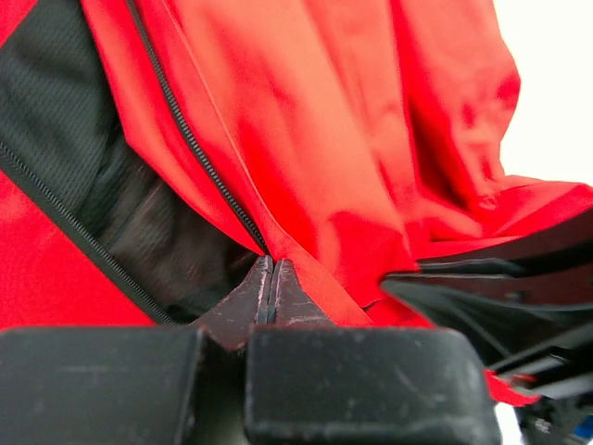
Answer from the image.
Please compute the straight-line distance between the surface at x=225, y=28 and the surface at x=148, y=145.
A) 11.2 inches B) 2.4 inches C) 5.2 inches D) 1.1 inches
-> B
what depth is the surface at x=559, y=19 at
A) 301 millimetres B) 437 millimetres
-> B
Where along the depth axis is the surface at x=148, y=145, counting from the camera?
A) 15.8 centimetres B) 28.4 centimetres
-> A
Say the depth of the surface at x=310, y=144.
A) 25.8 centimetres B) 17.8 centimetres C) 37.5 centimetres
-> B
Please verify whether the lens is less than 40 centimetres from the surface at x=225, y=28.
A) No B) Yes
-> B
